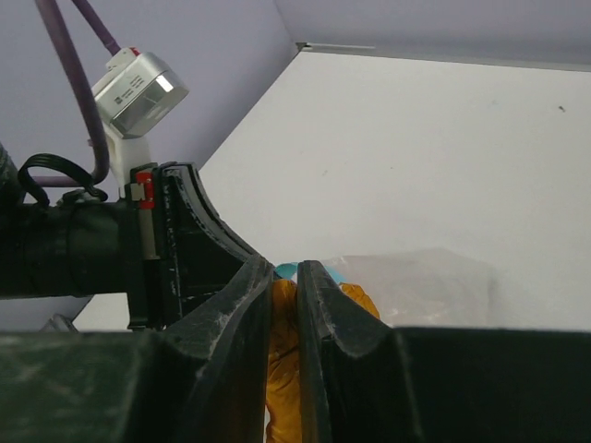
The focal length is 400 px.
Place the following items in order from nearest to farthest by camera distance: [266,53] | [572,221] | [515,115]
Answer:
1. [572,221]
2. [515,115]
3. [266,53]

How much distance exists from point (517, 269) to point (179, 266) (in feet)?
1.18

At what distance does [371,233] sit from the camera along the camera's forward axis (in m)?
0.53

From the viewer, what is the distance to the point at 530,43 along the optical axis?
58.3 cm

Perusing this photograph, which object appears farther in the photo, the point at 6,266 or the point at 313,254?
the point at 313,254

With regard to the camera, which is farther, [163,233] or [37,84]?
[37,84]

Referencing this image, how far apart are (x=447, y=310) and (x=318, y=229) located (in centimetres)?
21.0

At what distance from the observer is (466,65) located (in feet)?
2.05

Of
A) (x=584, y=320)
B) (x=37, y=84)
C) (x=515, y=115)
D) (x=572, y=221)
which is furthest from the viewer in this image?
(x=37, y=84)

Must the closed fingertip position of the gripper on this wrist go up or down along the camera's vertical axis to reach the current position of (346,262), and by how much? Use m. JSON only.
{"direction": "down", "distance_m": 0.036}

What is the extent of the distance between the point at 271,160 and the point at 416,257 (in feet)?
1.07

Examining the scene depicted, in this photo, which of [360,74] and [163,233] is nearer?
[163,233]

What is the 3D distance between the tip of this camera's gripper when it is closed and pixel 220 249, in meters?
0.09

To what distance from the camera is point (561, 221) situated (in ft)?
1.42

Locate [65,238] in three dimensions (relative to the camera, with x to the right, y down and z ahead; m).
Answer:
(-0.127, 0.009, 0.217)

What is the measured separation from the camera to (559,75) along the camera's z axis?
21.27 inches

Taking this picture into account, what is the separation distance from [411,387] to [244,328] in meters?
0.06

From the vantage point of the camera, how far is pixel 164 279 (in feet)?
0.74

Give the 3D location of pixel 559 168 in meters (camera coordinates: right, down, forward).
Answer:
(0.310, -0.062, 0.467)

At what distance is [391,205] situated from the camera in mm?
539

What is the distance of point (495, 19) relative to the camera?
0.59 meters

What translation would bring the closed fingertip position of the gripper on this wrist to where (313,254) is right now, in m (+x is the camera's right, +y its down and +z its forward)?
(0.028, 0.027, 0.399)

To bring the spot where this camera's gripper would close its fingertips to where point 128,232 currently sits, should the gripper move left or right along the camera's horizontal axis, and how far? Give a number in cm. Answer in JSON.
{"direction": "left", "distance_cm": 8.5}

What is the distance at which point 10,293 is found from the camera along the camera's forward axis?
0.22 metres

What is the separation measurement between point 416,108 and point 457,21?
15.9 centimetres

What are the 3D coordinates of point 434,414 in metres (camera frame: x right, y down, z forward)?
(0.010, 0.015, 0.030)

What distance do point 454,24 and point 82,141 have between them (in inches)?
25.18
